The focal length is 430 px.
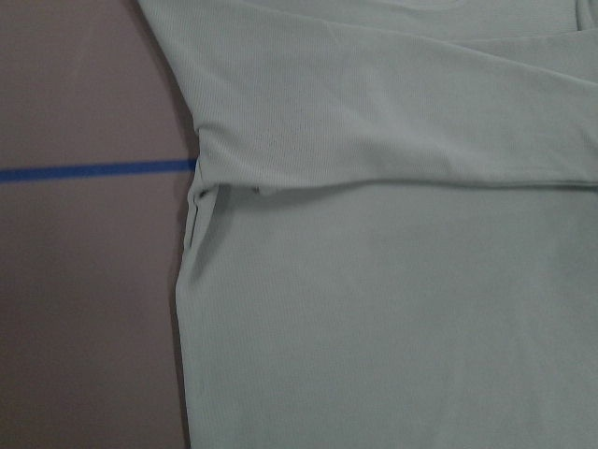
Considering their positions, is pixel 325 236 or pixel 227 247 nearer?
pixel 227 247

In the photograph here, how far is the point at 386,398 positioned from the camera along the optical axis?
1.020ft

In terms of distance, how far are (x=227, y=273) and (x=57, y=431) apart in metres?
0.137

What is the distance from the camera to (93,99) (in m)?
0.305

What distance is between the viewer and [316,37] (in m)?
0.366

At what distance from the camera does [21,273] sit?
269mm

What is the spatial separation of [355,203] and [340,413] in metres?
0.154

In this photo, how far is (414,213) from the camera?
35.3 centimetres

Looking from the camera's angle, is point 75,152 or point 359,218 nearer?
point 75,152

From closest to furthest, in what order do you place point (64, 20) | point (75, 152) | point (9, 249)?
1. point (9, 249)
2. point (75, 152)
3. point (64, 20)

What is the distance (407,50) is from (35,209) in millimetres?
326

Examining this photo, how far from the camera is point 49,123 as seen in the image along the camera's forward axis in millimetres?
293

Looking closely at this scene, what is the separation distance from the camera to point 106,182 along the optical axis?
0.294 meters

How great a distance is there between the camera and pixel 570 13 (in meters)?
0.468

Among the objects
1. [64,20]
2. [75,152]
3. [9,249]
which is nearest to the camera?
[9,249]

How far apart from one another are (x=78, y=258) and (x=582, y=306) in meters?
0.404

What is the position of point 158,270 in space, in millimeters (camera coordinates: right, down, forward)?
(-94, 29, 290)

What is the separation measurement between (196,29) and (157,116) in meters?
0.082

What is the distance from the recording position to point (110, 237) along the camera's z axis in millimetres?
287

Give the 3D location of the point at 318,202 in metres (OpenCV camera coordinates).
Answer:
(0.014, -0.019, 0.332)

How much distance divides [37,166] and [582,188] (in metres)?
0.457

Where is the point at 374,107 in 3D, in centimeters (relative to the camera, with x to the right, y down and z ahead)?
(6.3, -10.0, 36.4)

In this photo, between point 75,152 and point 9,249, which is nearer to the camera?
point 9,249
